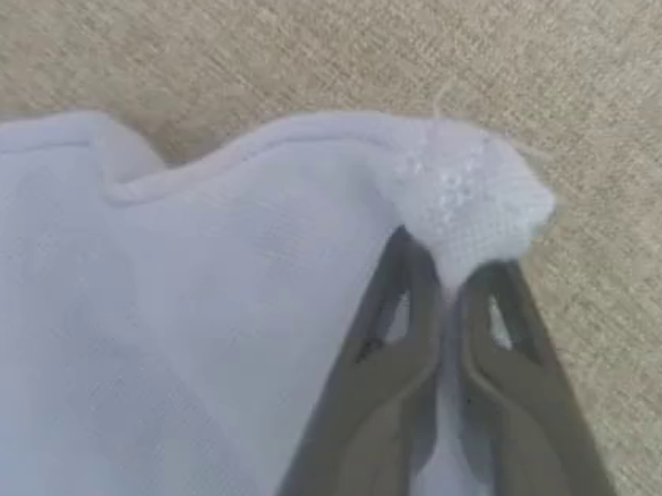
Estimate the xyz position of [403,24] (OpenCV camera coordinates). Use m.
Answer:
(0.013, -0.039, 0.134)

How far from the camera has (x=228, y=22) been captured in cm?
13.3

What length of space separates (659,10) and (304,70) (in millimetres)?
67

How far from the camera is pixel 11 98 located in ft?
0.436

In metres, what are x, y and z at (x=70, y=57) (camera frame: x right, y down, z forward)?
(-0.043, -0.032, 0.133)

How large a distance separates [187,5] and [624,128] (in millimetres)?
80

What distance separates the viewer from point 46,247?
0.445 feet

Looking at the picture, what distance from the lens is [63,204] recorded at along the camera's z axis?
0.135 m

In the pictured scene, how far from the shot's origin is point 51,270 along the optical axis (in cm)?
13.6

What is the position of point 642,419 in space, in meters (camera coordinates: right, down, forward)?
(0.056, 0.031, 0.138)

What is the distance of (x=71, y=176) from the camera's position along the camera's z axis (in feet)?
0.439

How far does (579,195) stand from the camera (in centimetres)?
13.6

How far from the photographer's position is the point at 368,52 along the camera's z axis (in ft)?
0.439

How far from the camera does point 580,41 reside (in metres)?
0.135
